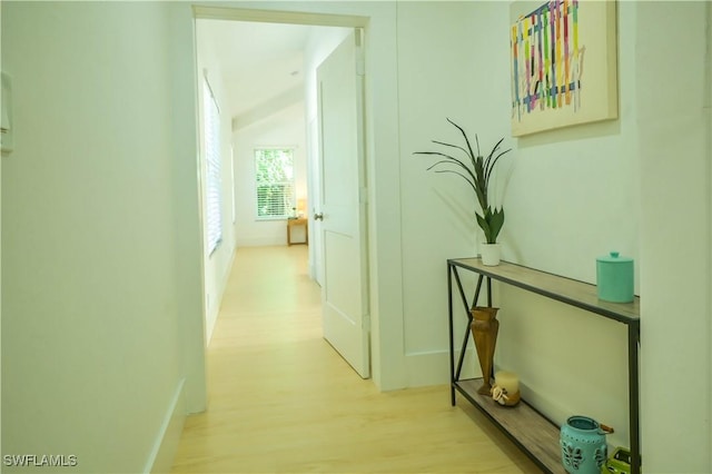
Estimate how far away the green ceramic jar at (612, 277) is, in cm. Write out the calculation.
Edge pixels: (615, 251), (615, 303)
True size ≈ 16.0 cm
Apparent size = 303 − 251 = 52 px
Focal length ≈ 480 px
Depth = focal length × true size ÷ apparent size = 480 × 16.0 ÷ 52 = 147.7 cm
